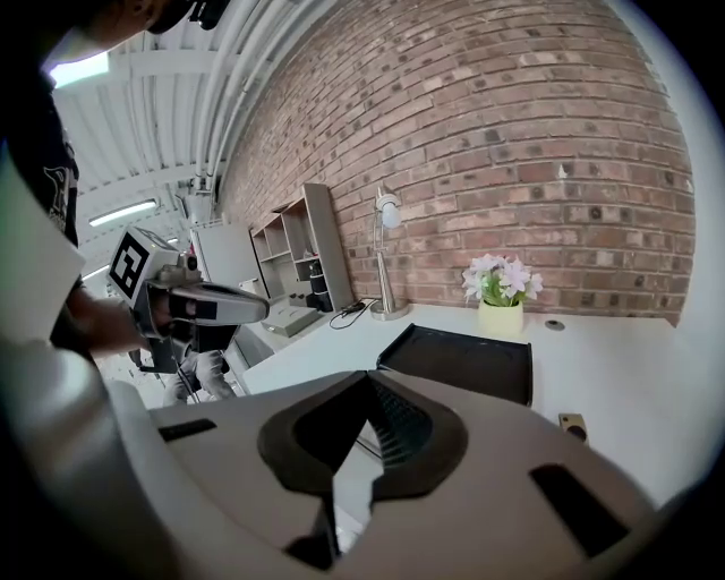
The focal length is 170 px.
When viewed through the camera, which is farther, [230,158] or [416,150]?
[230,158]

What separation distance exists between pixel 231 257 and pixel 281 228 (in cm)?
80.6

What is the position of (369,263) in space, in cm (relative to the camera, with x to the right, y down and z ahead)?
(1.4, -11.5, 75.9)

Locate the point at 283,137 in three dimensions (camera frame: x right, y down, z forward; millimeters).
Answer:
(-533, -974, 823)

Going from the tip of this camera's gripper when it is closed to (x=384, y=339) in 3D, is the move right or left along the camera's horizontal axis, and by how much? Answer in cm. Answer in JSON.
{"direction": "right", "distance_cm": 6.0}

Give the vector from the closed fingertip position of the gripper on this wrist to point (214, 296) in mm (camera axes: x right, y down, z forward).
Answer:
(-154, -45, 40)

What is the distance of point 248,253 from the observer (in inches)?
60.27

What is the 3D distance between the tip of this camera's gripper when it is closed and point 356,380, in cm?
1.1

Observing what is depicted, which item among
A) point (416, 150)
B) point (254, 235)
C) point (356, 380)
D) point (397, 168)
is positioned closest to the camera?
point (356, 380)

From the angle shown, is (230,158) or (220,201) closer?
(230,158)

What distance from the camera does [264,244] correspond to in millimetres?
1281

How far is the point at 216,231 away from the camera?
1281 millimetres

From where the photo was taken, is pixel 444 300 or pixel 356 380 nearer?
pixel 356 380

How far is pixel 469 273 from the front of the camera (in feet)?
1.481

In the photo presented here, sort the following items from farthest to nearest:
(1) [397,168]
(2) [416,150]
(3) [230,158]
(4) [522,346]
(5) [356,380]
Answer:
(3) [230,158]
(1) [397,168]
(2) [416,150]
(4) [522,346]
(5) [356,380]

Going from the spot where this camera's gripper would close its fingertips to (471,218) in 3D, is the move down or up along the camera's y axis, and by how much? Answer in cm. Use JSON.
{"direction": "up", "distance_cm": 26.6}

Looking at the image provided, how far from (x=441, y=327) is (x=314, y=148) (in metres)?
0.996

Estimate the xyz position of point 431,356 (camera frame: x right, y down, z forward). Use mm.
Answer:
(116, 121, 286)

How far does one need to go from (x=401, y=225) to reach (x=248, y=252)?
5.359ft

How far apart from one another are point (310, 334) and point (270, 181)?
121.5 centimetres

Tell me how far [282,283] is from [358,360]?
1.263 metres

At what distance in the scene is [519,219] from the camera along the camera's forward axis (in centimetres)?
36.0

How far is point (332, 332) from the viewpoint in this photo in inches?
23.37

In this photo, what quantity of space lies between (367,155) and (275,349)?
2.712 ft

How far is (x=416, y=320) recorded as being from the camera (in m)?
0.558

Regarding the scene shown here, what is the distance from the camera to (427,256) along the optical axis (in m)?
0.580

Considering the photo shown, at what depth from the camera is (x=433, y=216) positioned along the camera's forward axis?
51.9 centimetres
